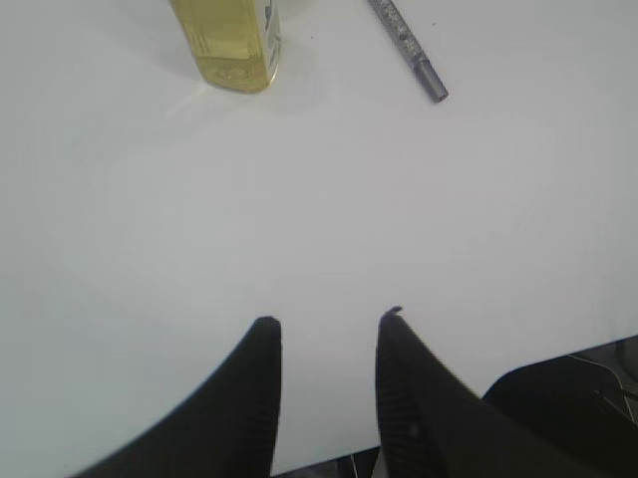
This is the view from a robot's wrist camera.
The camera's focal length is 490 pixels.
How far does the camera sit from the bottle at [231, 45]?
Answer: 0.332 m
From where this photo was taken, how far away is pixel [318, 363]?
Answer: 0.344 m
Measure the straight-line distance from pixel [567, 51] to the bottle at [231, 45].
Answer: 0.272 m
